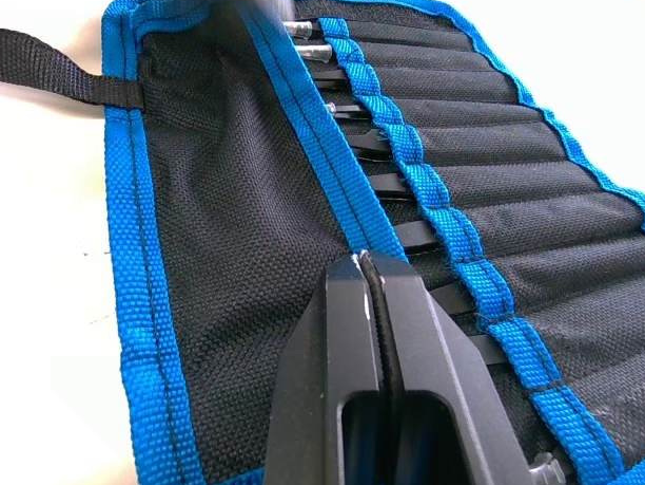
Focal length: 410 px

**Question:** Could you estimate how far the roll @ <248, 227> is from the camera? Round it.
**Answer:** 10 cm

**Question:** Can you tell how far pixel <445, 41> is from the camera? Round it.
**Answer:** 20 cm

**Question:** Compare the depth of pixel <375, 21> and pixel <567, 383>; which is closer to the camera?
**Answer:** pixel <567, 383>

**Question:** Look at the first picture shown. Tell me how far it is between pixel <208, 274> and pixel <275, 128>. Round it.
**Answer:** 6 cm

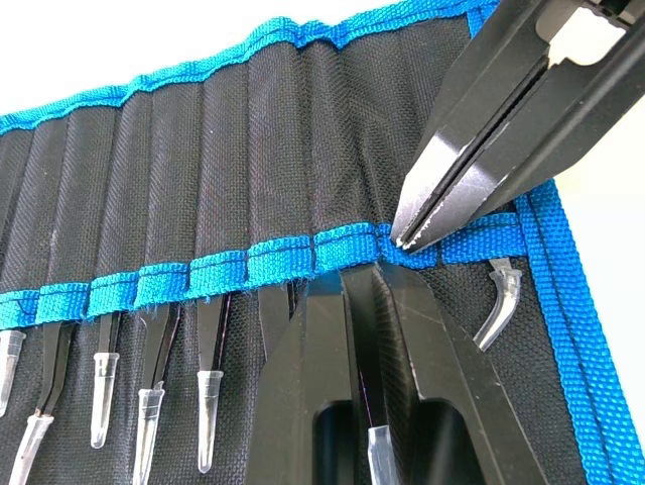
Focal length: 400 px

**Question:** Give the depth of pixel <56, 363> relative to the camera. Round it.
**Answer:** 12 cm

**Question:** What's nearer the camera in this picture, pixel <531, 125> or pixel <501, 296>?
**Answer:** pixel <531, 125>

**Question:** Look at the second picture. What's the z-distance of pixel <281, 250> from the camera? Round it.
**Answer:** 11 cm

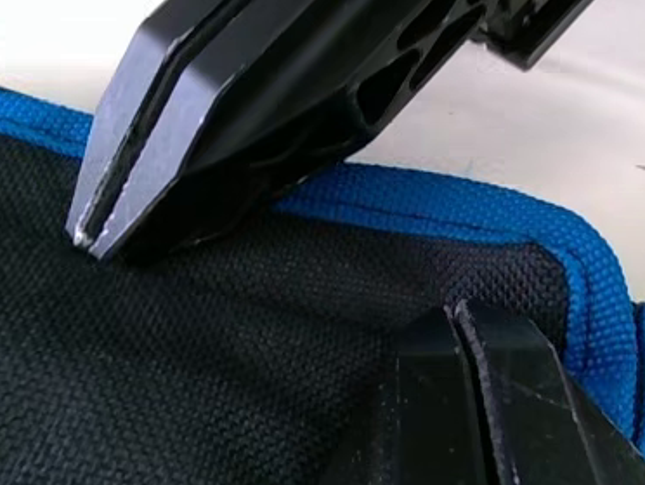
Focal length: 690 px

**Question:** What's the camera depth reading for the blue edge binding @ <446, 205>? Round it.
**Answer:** 11 cm

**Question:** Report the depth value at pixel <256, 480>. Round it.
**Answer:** 8 cm

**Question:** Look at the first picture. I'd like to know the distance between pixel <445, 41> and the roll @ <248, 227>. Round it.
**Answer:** 16 cm

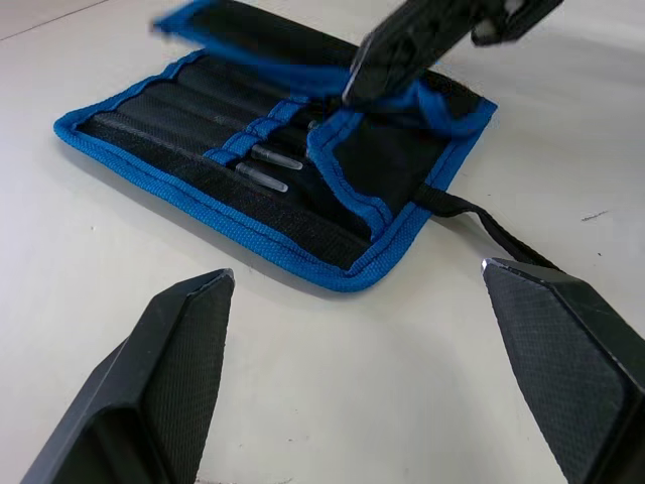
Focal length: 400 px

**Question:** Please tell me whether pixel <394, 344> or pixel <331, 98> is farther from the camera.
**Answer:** pixel <331, 98>

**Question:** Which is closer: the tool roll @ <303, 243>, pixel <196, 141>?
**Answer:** the tool roll @ <303, 243>

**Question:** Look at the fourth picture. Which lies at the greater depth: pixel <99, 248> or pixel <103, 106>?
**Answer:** pixel <103, 106>

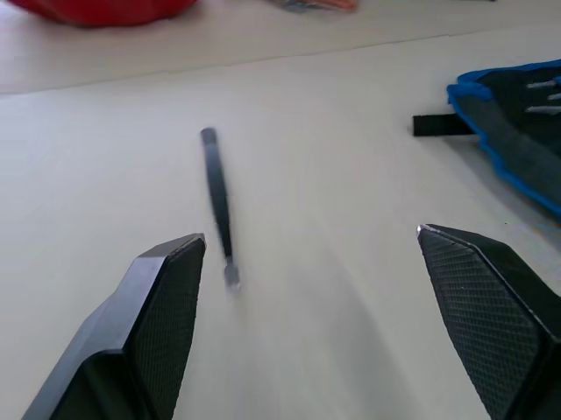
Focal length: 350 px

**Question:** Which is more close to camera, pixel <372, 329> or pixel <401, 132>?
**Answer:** pixel <372, 329>

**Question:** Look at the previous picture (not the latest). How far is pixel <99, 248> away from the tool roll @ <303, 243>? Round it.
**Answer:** 8 cm

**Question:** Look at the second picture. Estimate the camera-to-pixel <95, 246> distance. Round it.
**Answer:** 13 cm

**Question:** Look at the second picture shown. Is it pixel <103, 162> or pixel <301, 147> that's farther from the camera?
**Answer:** pixel <103, 162>

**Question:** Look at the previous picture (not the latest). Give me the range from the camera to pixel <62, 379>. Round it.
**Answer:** 12 cm

